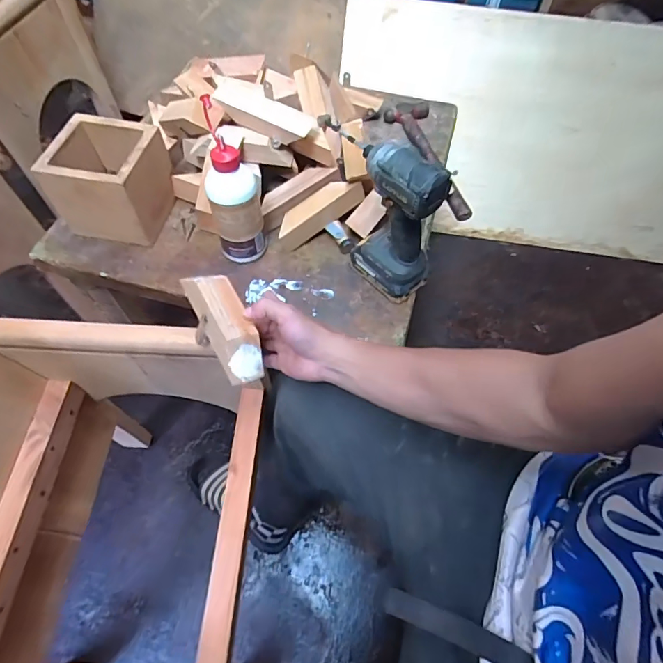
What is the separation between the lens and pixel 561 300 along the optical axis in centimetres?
135.4

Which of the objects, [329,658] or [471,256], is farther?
[471,256]

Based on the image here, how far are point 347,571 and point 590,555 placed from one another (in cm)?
74.2

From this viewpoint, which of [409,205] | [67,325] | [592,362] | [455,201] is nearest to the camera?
[592,362]

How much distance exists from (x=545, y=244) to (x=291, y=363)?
1233 millimetres

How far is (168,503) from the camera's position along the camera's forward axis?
107.6 cm

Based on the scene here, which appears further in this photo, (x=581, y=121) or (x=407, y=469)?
(x=581, y=121)

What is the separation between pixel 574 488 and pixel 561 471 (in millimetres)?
22

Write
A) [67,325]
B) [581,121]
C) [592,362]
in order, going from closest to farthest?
[592,362]
[67,325]
[581,121]

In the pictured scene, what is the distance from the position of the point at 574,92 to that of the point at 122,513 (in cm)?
164.6

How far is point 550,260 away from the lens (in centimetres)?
143.8

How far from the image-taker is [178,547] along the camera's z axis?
1.023 meters

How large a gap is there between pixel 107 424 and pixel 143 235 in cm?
38.1

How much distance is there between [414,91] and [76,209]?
3.551ft

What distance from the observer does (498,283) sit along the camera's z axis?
1.369m

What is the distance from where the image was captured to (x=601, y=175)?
137.6 centimetres

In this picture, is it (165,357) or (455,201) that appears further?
(455,201)

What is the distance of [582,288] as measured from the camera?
1.378m

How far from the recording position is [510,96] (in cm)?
132.2

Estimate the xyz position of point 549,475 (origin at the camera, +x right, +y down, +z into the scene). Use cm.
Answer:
(23.9, 15.6, 49.3)

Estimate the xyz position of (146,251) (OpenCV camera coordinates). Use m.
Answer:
(-0.297, -0.130, 0.742)

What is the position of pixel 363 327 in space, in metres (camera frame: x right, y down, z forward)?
(0.049, -0.007, 0.675)

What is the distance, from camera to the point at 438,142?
864 mm
